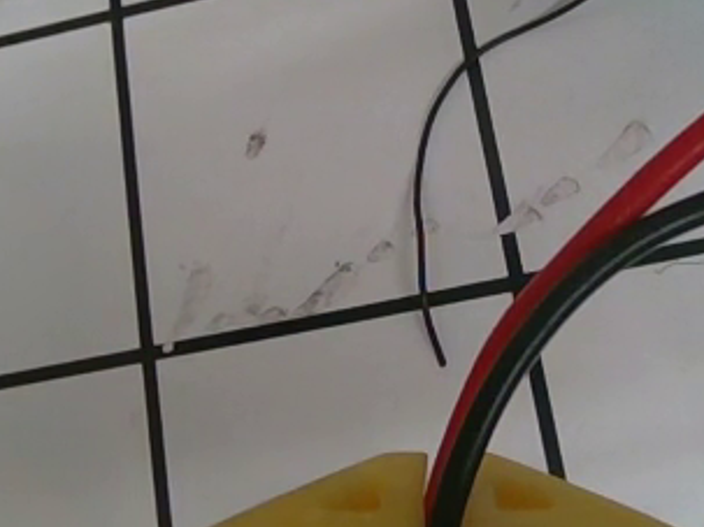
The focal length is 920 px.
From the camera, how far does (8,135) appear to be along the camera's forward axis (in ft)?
0.89

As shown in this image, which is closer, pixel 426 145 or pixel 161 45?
pixel 426 145

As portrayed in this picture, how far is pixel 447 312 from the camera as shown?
0.24 metres

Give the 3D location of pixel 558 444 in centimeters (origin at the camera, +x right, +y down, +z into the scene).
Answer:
(5.0, 4.4, 22.5)

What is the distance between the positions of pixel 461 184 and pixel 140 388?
0.328 ft

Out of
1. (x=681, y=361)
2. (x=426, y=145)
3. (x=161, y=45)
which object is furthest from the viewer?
(x=161, y=45)

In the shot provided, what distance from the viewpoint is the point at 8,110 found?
27.2 cm

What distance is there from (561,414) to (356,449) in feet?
0.17

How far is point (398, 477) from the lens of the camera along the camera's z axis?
0.09m

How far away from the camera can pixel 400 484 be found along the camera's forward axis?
85 mm

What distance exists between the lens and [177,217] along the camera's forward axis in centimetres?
25.5

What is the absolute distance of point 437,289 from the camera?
237mm

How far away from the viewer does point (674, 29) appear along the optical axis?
0.23m

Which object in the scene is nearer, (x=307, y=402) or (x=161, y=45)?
(x=307, y=402)

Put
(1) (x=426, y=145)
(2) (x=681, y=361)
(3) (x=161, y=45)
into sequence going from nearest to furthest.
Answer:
(2) (x=681, y=361) → (1) (x=426, y=145) → (3) (x=161, y=45)

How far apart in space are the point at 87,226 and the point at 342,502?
196 mm

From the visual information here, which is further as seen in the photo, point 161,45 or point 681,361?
point 161,45

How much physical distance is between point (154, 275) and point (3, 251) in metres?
0.05

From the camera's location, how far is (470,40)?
24.4cm

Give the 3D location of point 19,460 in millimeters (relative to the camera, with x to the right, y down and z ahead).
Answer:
(-87, 52, 255)

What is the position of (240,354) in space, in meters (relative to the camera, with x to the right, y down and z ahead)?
(-0.029, 0.023, 0.246)
